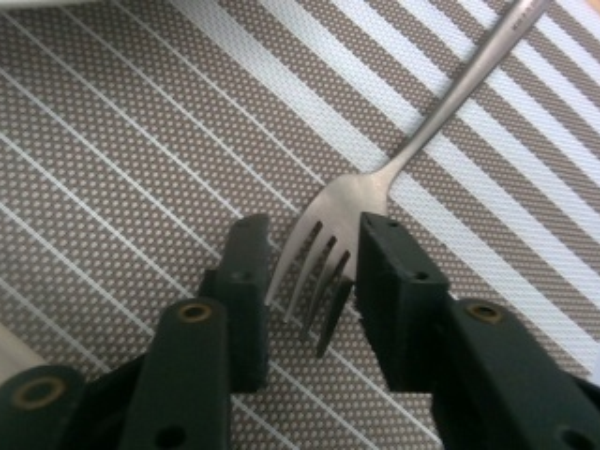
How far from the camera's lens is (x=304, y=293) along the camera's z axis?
0.111m

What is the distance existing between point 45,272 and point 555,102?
18.8cm

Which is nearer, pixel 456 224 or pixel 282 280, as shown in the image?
pixel 282 280

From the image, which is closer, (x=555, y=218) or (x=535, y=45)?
(x=555, y=218)

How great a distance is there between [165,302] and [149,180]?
0.104 ft

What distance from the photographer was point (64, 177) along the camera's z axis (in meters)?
0.097

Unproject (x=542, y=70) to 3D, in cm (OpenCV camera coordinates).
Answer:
(9.8, -6.3, 17.0)

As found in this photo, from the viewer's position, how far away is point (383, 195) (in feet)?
0.415

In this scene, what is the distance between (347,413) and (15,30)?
13.2 centimetres

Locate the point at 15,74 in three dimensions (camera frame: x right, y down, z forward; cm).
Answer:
(-7.2, -3.8, 9.8)

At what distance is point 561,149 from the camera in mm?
162

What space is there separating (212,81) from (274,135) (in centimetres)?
2.4

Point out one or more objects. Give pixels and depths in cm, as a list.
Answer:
- metal fork (432, 120): 13.8 cm
- striped placemat (113, 141): 10.3 cm

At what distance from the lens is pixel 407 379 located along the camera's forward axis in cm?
7.6

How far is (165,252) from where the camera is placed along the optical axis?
101mm

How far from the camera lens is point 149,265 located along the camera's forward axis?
9.9 cm

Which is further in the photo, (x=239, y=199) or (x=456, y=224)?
(x=456, y=224)

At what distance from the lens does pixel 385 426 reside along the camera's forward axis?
0.364ft
